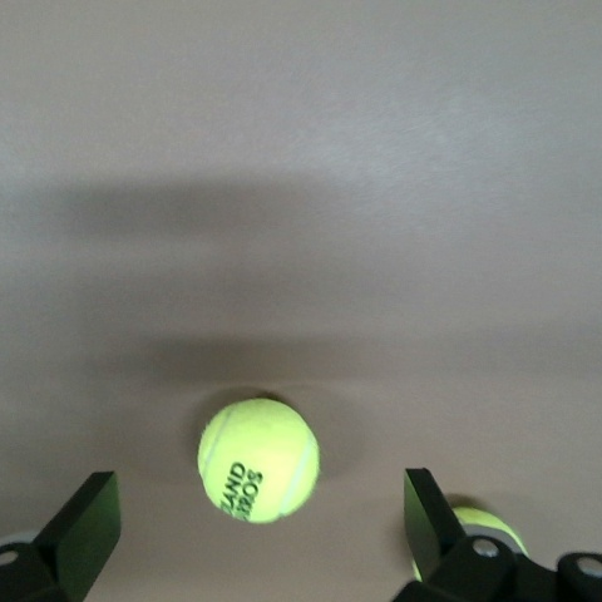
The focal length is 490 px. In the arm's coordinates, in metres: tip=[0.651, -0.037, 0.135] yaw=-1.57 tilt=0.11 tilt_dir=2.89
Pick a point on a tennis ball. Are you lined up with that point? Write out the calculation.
Tennis ball: pixel (258, 448)
Spot straight below the gripper: (280, 350)
Offset right in the image ~ -0.009 m
Offset up in the image ~ -0.036 m
Image right, in the arm's axes = (cos(yaw), sin(yaw)) = (cos(-1.57), sin(-1.57)) = (0.001, -1.000)
Image up, in the arm's axes = (-sin(yaw), cos(yaw)) = (1.000, 0.001)
Move = offset right * image right + offset up * image up = -0.009 * (0.001, -1.000) + (-0.036) * (1.000, 0.001) = (-0.036, 0.009) m
Goal = tip + move = (0.651, -0.037) + (-0.036, 0.009) = (0.615, -0.028) m
Length of the move = sqrt((-0.036)**2 + 0.009**2) = 0.037 m
Lined up (within 0.02 m)? 0.037 >= 0.02, so no
